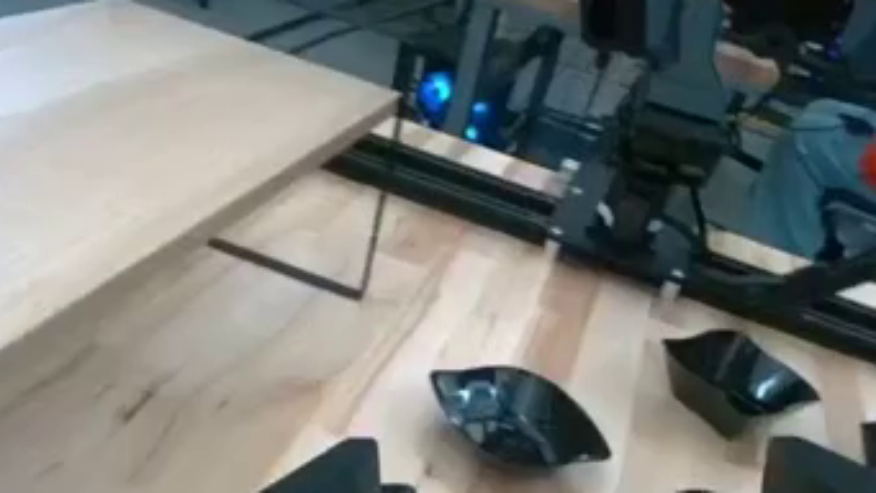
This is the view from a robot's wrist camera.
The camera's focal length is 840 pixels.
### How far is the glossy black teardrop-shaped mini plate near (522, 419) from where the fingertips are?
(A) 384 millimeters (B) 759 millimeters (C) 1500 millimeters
A

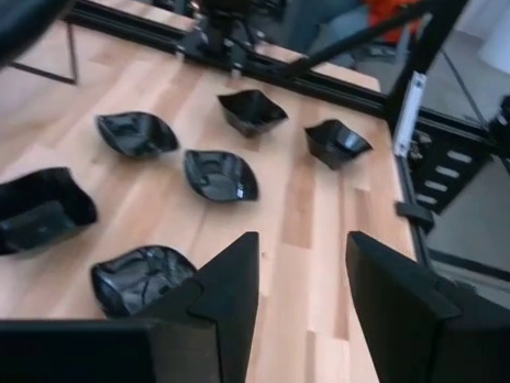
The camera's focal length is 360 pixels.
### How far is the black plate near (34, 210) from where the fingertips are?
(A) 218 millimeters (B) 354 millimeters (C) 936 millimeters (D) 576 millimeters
B

